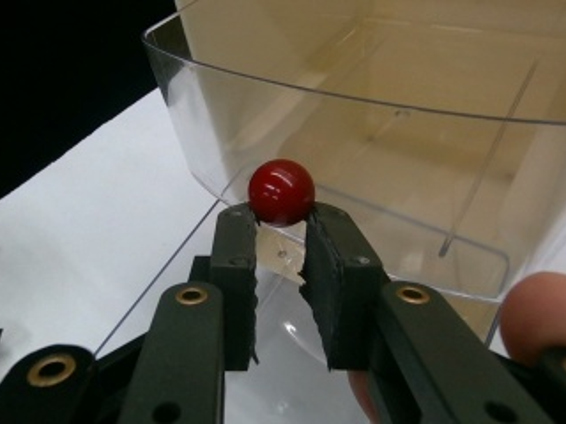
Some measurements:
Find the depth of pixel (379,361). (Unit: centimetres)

7.6 centimetres

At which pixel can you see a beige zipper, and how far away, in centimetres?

Not found

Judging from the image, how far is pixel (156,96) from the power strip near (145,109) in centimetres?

Not found

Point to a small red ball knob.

(282,191)

